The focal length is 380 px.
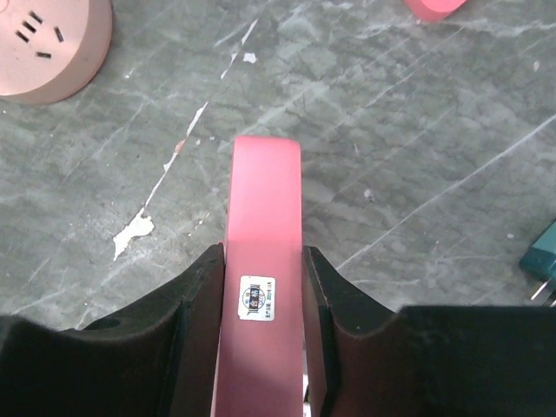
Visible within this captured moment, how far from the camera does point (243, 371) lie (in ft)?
0.41

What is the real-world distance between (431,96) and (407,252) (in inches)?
3.93

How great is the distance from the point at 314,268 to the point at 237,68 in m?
0.16

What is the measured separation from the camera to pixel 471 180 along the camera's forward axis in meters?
0.24

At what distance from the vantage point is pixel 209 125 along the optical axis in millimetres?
235

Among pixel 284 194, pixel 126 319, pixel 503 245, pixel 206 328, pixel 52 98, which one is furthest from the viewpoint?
pixel 503 245

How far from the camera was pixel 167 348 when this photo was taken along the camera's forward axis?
0.230 ft

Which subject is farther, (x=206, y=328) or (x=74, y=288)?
(x=74, y=288)

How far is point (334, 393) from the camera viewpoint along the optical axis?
0.230ft

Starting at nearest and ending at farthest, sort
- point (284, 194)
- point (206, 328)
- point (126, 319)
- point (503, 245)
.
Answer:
point (126, 319), point (206, 328), point (284, 194), point (503, 245)

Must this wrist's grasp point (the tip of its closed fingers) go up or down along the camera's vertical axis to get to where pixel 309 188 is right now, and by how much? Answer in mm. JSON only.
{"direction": "up", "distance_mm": 31}

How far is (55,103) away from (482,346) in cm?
26.6

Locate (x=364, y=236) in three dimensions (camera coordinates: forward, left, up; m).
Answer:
(0.244, -0.056, -0.018)

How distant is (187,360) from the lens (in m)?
0.08

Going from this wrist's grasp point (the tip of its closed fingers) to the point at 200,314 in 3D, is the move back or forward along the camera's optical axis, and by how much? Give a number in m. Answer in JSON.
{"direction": "back", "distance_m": 0.051}

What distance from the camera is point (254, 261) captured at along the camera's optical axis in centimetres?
13.8

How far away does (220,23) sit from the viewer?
228mm

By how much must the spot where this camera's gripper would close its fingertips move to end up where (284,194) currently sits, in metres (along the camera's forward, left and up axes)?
(0.000, -0.007, 0.024)

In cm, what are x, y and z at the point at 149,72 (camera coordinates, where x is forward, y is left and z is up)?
(23.1, 7.9, 8.4)

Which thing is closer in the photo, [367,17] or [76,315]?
[367,17]

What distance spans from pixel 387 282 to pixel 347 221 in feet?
0.16

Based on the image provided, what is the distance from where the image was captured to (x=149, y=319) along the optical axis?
7.8 cm

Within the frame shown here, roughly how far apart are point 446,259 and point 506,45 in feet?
0.46

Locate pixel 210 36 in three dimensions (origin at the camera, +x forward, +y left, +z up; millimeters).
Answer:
(229, 41, 105)

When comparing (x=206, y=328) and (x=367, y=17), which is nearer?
(x=206, y=328)

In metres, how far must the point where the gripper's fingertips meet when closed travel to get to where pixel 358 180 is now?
0.11

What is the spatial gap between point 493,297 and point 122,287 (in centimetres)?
24.6
